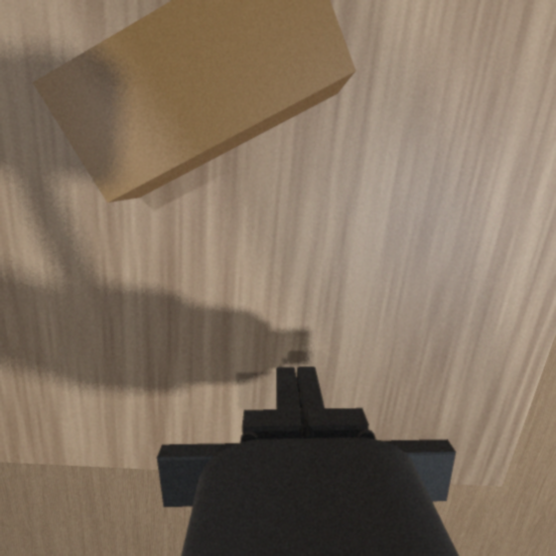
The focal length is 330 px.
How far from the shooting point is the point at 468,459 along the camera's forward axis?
193mm

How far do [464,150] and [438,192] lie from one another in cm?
2.0

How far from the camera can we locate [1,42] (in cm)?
13.0

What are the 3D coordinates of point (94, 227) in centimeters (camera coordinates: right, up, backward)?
(-8.2, 2.3, -15.1)

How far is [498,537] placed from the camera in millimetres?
1069

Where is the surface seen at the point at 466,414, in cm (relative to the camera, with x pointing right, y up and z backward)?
(10.4, -7.5, -18.4)

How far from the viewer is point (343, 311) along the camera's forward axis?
0.165 metres

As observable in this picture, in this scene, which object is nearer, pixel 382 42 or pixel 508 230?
pixel 382 42

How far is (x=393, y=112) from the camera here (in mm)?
140

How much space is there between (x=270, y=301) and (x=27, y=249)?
114mm

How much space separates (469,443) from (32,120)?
0.268m

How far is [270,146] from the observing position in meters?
0.143

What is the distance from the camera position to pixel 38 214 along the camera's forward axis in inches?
5.85

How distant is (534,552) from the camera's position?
3.583 feet

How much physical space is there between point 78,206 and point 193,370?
94mm

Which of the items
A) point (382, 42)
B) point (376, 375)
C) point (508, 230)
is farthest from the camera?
point (376, 375)

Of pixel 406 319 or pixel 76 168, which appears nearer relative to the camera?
pixel 76 168
